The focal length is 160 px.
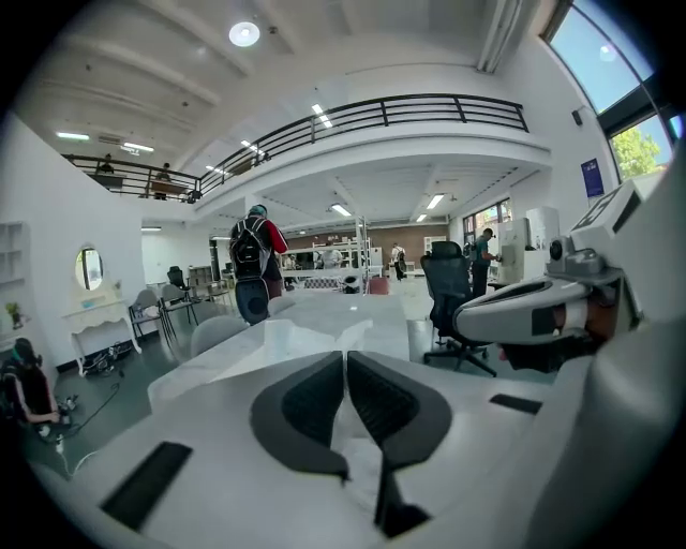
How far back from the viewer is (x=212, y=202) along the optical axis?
10.234 ft

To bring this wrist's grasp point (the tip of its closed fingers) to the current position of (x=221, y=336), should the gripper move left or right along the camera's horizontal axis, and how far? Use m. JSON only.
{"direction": "left", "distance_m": 0.539}

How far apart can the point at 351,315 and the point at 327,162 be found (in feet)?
8.034

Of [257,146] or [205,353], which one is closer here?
[205,353]

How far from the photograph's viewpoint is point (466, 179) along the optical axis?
290.1cm

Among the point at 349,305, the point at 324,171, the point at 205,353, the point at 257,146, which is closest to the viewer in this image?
the point at 205,353

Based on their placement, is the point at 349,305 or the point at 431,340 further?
the point at 431,340

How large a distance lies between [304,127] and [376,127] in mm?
1391

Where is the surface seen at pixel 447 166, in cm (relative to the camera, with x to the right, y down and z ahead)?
(204.7, -211.4, 250.7)

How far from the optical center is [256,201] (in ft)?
9.532

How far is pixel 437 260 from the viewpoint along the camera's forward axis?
1376 millimetres

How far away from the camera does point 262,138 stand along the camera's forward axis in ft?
8.847

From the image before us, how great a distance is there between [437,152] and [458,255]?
5.261 ft

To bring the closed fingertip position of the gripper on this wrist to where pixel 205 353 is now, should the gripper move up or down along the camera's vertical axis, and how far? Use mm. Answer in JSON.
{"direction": "down", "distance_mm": 239}

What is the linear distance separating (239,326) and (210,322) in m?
0.136

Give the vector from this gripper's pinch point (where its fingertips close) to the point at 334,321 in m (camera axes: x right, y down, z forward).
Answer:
(-0.047, 0.170, 0.643)

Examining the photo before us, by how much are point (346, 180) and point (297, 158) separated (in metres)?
1.280

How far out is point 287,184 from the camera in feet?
8.766

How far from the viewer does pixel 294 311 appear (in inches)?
36.19

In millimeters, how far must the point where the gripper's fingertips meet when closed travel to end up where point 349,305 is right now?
887

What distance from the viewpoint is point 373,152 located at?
2024 millimetres

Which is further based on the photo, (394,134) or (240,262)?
(394,134)

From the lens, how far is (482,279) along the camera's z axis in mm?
2643

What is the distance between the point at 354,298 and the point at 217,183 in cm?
481.9

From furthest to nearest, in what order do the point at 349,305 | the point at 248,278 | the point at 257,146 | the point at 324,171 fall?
the point at 257,146, the point at 324,171, the point at 248,278, the point at 349,305

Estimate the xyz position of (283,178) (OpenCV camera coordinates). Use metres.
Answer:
(-1.040, -1.677, 2.498)

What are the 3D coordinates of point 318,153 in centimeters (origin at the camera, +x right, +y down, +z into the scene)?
(-38.1, -190.4, 219.8)
